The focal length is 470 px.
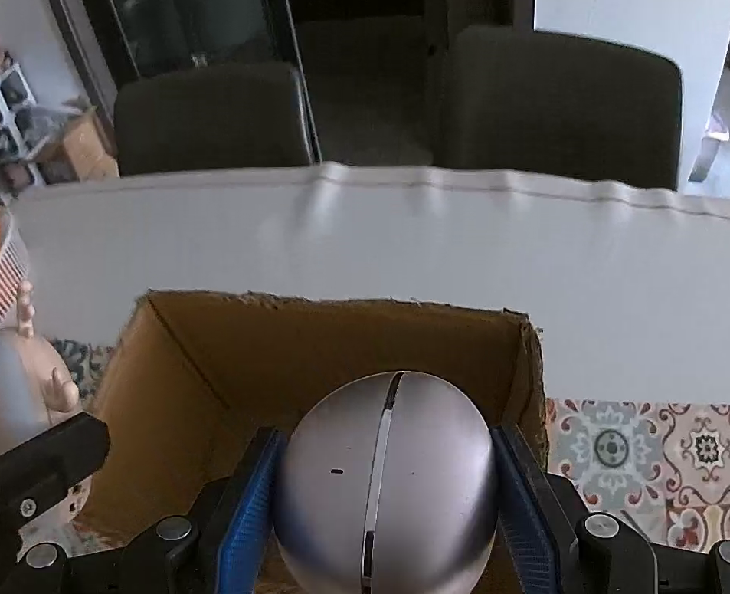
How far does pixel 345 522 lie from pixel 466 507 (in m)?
0.025

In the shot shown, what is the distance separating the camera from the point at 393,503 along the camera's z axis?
0.289ft

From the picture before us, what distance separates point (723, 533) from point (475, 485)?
331 mm

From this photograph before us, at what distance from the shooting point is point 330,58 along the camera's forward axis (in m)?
2.501

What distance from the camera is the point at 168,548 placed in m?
0.067

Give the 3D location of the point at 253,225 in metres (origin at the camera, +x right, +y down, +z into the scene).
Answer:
(-0.132, -0.084, 0.542)

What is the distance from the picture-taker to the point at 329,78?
7.610 feet

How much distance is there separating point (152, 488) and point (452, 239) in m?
0.365

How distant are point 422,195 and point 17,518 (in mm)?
506

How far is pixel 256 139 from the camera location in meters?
0.630

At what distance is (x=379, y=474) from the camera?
0.092m

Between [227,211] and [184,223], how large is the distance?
60 millimetres

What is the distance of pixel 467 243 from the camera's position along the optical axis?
479 millimetres

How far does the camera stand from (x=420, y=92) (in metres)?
2.108

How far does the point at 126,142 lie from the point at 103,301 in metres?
0.335

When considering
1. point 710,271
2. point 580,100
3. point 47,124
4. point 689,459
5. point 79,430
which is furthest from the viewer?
point 47,124

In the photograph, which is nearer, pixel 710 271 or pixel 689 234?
pixel 710 271

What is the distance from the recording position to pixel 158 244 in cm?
54.8

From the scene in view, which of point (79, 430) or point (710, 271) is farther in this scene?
point (710, 271)

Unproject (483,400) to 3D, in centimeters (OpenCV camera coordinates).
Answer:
(7.2, 6.2, 27.5)

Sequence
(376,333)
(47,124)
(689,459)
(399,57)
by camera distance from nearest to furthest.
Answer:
(376,333) → (689,459) → (47,124) → (399,57)

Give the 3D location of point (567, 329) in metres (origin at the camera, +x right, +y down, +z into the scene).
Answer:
(0.181, 0.028, 0.395)

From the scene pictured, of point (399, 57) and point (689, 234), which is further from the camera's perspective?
point (399, 57)
